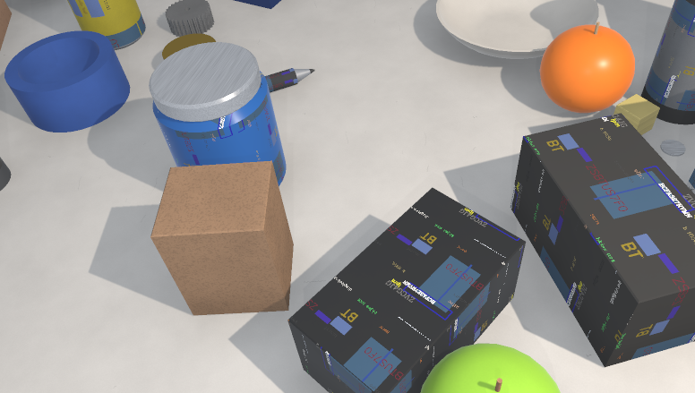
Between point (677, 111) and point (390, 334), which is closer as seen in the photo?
point (390, 334)

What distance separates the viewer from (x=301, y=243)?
0.44 metres

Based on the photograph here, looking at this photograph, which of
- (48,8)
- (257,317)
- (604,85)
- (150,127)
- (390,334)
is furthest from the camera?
(48,8)

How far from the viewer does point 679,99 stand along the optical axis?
1.563 feet

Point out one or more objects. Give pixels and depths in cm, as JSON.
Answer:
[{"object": "bowl", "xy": [513, 14], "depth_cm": 62.0}, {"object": "gear", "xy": [189, 17], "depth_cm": 64.2}, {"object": "box", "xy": [407, 304], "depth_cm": 32.6}]

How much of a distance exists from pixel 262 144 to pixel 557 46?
0.26 m

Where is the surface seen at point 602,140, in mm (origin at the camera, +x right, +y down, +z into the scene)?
(168, -37, 382)

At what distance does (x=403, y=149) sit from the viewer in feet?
1.65

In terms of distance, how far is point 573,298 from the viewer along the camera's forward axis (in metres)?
0.38

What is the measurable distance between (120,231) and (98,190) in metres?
0.06

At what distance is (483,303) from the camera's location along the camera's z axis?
0.34 m

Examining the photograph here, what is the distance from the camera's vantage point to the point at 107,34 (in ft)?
2.07

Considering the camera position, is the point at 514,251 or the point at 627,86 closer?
the point at 514,251

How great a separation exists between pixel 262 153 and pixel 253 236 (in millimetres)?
114

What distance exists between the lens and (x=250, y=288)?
0.38m

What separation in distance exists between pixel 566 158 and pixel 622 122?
0.05 meters

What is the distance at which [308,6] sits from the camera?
67.6cm

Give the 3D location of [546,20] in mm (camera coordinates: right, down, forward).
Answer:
(209, -185, 608)
